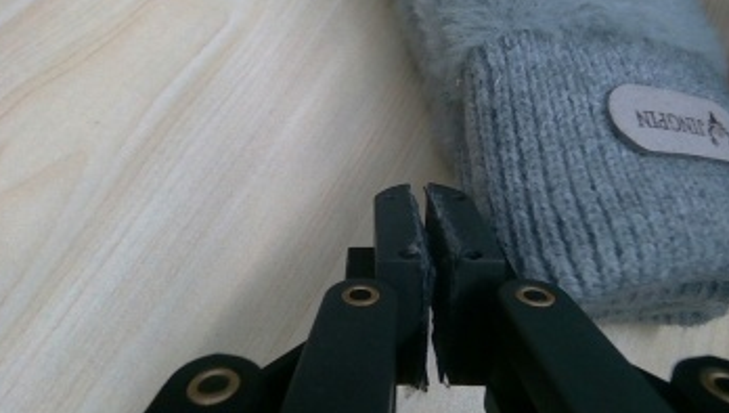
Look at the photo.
Q: In this picture, how far from the camera is the grey mitten at (606, 143)? Roughly is fine.
A: 105 millimetres
Q: Which is more close to camera, the spot at (583, 26) or the spot at (428, 3)?
A: The spot at (583, 26)
Q: what is distance of the oval label at (677, 124) to the camera
Roughly is fine.
A: 105 millimetres
Q: Find the distance between the spot at (158, 183) and the camera. Roughly is fine.
A: 150 millimetres
